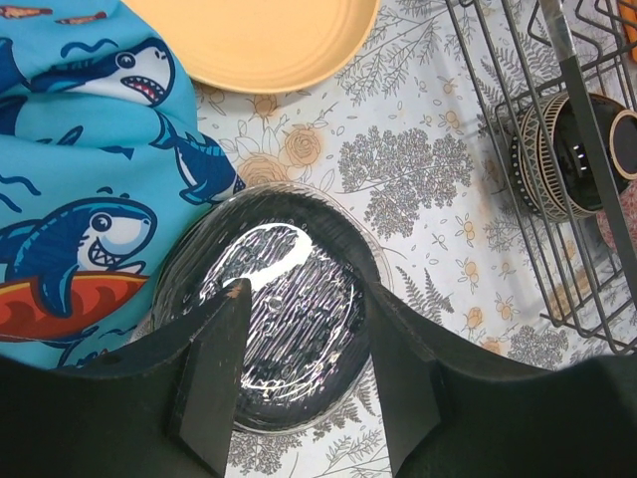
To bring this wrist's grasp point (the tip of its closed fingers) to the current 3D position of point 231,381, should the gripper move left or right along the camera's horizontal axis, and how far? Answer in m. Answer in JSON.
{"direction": "left", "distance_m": 0.022}

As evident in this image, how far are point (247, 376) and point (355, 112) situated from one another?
20.4 centimetres

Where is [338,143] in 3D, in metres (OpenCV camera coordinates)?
(0.021, -0.074, 0.292)

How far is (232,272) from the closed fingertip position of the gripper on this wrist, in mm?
88

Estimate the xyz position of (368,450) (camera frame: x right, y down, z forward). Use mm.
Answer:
(45, 163, 303)

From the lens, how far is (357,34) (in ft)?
0.891

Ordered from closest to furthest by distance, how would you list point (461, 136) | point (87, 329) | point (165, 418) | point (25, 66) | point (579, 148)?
point (165, 418) < point (25, 66) < point (87, 329) < point (579, 148) < point (461, 136)

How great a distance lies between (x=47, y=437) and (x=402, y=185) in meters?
0.299

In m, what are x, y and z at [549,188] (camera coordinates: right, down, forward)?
(0.191, -0.043, 0.309)

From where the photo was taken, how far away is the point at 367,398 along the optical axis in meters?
0.302

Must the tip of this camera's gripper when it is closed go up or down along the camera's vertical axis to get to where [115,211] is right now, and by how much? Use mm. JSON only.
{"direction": "up", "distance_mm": 33}

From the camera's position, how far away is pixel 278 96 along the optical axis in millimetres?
274

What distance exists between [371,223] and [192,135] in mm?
150

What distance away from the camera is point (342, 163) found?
0.962 ft

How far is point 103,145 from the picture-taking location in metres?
0.187

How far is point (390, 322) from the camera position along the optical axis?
10.3 centimetres

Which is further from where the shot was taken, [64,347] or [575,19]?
[575,19]

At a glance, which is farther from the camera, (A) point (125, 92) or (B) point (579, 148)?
(B) point (579, 148)

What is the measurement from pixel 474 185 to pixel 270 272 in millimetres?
212

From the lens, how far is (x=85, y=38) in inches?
7.03

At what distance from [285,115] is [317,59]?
4.4 centimetres

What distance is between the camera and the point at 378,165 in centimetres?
30.5

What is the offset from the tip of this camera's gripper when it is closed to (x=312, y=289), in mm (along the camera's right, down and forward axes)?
(2, 11, 97)

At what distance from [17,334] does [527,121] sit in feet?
1.199

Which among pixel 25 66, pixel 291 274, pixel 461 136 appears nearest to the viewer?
pixel 25 66

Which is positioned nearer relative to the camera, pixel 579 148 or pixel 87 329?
pixel 87 329

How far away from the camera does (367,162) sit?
0.302 m
